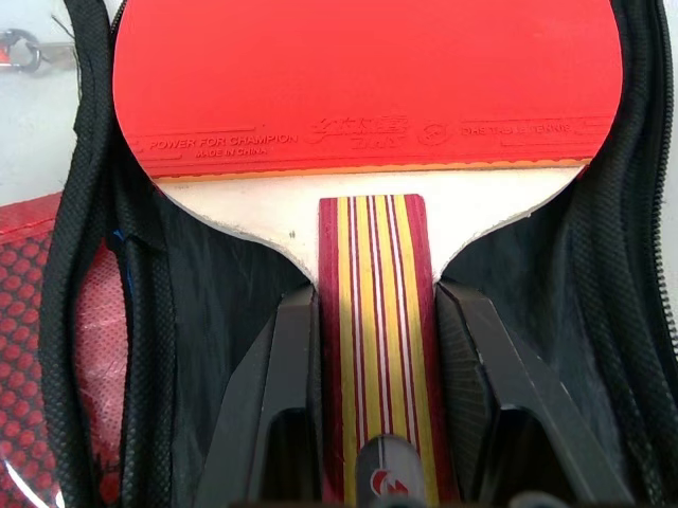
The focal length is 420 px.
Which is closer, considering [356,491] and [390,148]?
[356,491]

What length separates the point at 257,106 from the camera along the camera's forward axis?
4.05 inches

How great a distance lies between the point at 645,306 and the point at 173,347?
11.8 centimetres

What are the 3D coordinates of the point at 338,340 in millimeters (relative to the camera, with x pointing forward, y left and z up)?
(82, -1, -17)

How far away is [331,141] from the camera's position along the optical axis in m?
0.10

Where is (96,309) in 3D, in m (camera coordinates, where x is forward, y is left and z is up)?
(0.103, 0.059, -0.014)

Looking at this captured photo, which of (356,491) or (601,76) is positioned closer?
(356,491)

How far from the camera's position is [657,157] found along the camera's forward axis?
11.6cm

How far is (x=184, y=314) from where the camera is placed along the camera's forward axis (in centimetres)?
10.7

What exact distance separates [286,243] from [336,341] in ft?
0.09

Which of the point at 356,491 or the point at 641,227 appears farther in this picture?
the point at 641,227

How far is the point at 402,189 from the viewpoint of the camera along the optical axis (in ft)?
0.32

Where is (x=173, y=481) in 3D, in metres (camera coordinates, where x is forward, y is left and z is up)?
(0.093, 0.036, -0.051)

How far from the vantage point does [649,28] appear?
127mm

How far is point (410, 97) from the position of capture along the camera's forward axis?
0.340 feet

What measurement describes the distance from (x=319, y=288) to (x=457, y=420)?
37mm

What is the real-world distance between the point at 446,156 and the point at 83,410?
0.339 feet

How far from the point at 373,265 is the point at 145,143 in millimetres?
64

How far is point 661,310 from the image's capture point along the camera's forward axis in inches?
3.96

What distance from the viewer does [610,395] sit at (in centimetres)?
9.7

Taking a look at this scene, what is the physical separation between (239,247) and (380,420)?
0.06 meters
